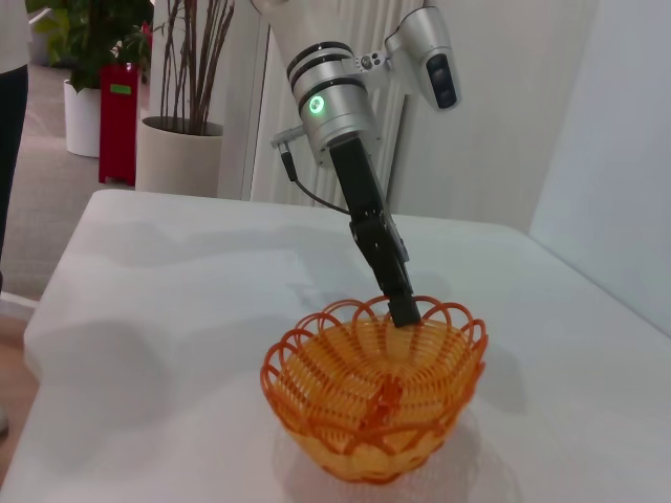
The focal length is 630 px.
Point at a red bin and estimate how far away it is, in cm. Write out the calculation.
Position in the image: (118, 116)
Edge pixels: (118, 181), (120, 65)
Apparent span = √((120 - 118)² + (181 - 65)²) = 116 px
True span ≈ 60.2 cm
Distance = focal length × true span / apparent span = 630 × 60.2 / 116 = 326.9 cm
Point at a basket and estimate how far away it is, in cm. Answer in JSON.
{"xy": [367, 402], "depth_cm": 41.3}
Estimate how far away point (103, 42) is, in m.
3.258
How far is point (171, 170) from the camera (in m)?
2.511
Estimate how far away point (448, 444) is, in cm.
43.0
